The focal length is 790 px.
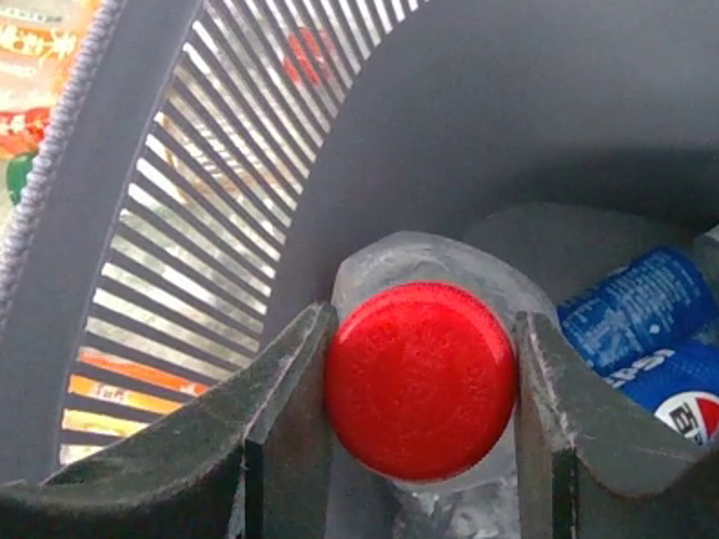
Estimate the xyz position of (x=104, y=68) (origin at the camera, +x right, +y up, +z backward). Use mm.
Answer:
(-45, 36, -145)

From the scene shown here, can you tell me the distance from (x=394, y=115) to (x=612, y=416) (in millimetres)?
190

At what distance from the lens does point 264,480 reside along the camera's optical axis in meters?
0.09

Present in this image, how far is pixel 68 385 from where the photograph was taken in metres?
0.14

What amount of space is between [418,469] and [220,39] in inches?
3.92

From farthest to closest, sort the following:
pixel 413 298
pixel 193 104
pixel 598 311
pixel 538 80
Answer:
pixel 598 311, pixel 538 80, pixel 193 104, pixel 413 298

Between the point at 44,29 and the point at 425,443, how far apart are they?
433mm

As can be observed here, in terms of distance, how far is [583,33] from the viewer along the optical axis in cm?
26.6

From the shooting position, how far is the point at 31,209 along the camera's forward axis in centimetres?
13.8

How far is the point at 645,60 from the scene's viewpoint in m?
0.27

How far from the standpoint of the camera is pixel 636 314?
0.31 meters

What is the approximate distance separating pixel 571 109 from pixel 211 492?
269 mm

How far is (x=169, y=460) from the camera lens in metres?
0.08

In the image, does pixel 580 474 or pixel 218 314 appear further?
pixel 218 314

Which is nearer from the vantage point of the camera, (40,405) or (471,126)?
(40,405)

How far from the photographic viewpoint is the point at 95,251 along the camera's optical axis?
0.15m

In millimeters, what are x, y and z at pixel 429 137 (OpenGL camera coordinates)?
(27, 50, -293)

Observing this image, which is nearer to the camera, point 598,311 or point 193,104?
point 193,104

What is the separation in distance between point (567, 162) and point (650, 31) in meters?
0.10

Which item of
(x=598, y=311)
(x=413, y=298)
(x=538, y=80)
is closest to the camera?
(x=413, y=298)

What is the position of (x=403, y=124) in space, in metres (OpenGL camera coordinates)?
(0.016, 0.051, -0.274)

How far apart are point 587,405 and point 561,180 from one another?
0.29 meters

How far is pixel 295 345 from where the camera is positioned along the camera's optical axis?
124 mm
